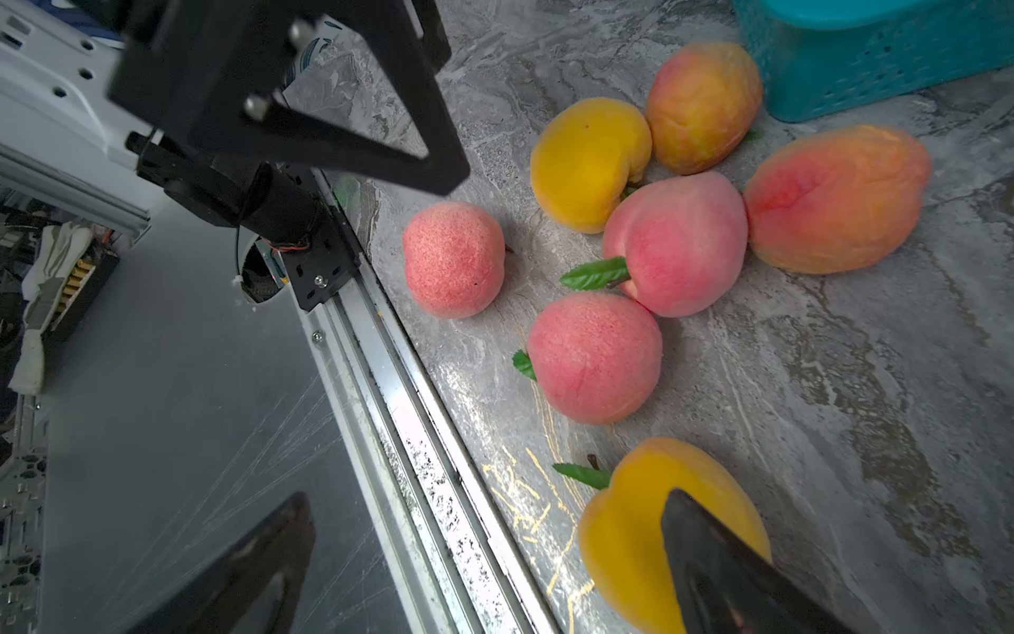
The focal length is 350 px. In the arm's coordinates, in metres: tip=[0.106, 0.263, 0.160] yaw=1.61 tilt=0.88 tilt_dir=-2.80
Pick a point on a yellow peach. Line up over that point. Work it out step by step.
Yellow peach: at (626, 528)
Spot straight below the gripper: (567, 482)
Offset right in the image ≈ 0.030 m
Offset up in the image ≈ -0.014 m
Image right, in the arm's axes = (cos(yaw), sin(yaw)) = (cos(1.61), sin(1.61)) = (-0.039, 0.999)
Image up, in the arm's axes = (-sin(yaw), cos(yaw)) = (-0.999, -0.039)
Move = offset right · image right + offset up · image up = 0.030 · (-0.039, 0.999) + (-0.014) · (-0.999, -0.039) = (0.013, 0.031) m
Goal = tip + move = (0.106, 0.263) + (0.013, 0.031) = (0.119, 0.294) m
Length of the move = √(0.013² + 0.031²) = 0.034 m
Lined up already (within 0.02 m)? 0.034 ≥ 0.02, so no
